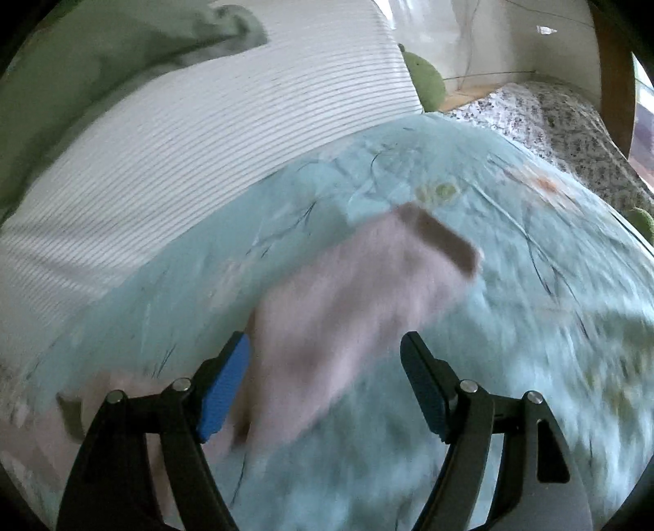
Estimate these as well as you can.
[INFO] relative depth the spot at pixel 285,318 wrt the spot at pixel 382,440: 5.3 cm.
[INFO] the spot at pixel 347,122 distance from viewpoint: 33.5 cm.
[INFO] the spot at pixel 495,378 distance to camera: 11.2 cm.
[INFO] camera range to the spot at pixel 255,217: 26.9 cm.
[INFO] the spot at pixel 524,354 → the spot at pixel 495,378 length: 2.4 cm.
